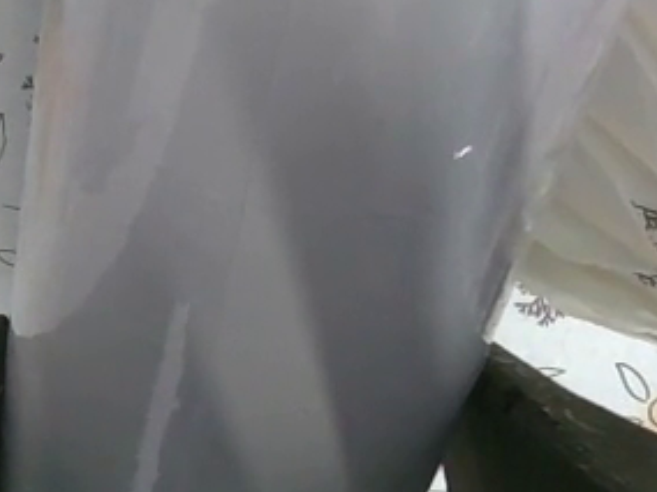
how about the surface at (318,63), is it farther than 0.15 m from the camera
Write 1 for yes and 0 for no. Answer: 0
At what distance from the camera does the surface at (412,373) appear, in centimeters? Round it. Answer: It's 11 cm away.
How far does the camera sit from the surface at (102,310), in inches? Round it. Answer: Around 4 in.
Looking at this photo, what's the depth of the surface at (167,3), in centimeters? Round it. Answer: It's about 9 cm away.
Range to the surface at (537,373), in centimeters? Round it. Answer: About 12 cm.
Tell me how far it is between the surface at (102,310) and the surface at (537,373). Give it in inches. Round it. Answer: Roughly 2 in.
